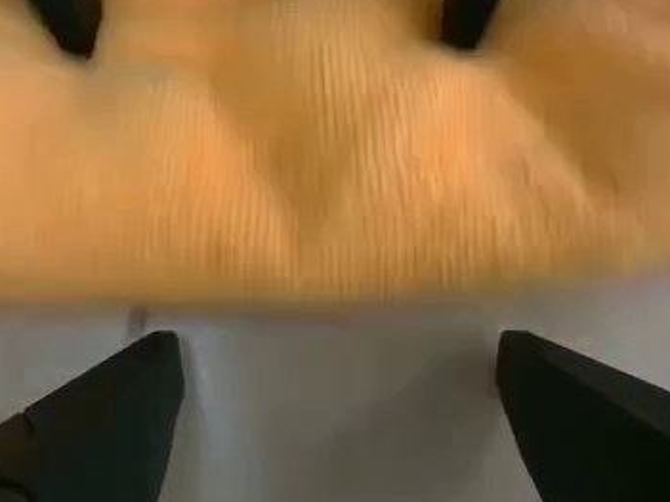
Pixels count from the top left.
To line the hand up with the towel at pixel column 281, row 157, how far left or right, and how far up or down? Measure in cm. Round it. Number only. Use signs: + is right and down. (-1, -3)
